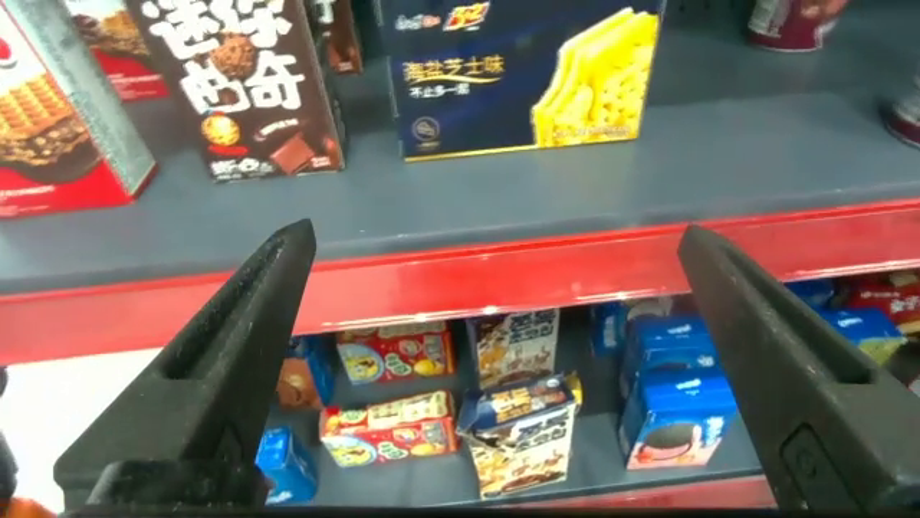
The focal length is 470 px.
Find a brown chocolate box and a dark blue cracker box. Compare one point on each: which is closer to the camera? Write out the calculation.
Brown chocolate box: pixel (237, 87), depth ≈ 24.3 cm
Dark blue cracker box: pixel (518, 79), depth ≈ 27.3 cm
Compare the depths: 24.3 < 27.3
Closer to the camera: brown chocolate box
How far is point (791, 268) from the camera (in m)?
0.255
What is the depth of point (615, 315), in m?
0.581
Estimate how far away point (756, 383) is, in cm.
9.3
